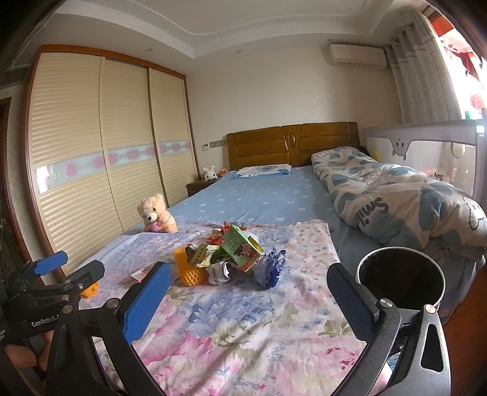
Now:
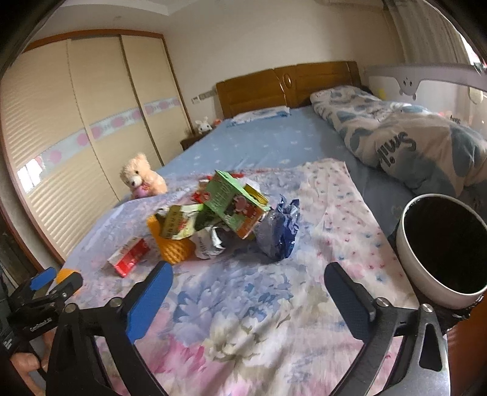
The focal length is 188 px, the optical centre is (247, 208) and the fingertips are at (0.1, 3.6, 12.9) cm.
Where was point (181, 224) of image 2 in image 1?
[204, 257]
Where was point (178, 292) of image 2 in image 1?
[192, 304]
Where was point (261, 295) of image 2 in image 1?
[253, 309]
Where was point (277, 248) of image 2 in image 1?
[267, 280]
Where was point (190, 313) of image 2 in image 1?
[202, 318]
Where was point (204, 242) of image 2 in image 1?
[216, 272]
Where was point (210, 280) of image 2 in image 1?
[217, 298]
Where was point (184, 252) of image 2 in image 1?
[199, 278]
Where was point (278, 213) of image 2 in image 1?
[270, 257]
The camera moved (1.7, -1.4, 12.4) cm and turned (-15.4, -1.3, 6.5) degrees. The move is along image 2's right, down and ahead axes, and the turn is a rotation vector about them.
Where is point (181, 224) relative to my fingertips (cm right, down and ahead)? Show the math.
Same point in image 1: (204, 257)
Lens distortion: small
Without the rotation = (204, 257) rotated by (15.4, 1.3, -6.5) degrees = (213, 209)
Parallax in x = 213 - 181 = 32 px
Pixels from centre = 213 - 247 = -34 px
Depth = (focal length * move right - pixels from centre * move ahead) / parallax = (188 * 1.7 - (-34) * 12.4) / 32 = (319.6 - (-421.6)) / 32 = 741.2 / 32 = 23.2 cm
Right of the camera ~ -8.6 cm
Down from the camera ~ 2.1 cm
From the fingertips = (right, down, depth) - fingertips = (-8.6, 2.1, 23.2) - (0.1, 3.6, 12.9) = (-8.7, -1.5, 10.3) cm
Between the fingers? no
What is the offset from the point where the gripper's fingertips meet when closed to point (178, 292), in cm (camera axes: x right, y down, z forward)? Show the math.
Same point in image 1: (192, 304)
Lens distortion: too large to triangulate
Depth by eye ~ 23.1 cm
Right of the camera ~ -9.7 cm
Down from the camera ~ 11.6 cm
From the fingertips = (right, down, depth) - fingertips = (-9.7, 11.6, 23.1) - (0.1, 3.6, 12.9) = (-9.8, 8.0, 10.2) cm
Between the fingers? no
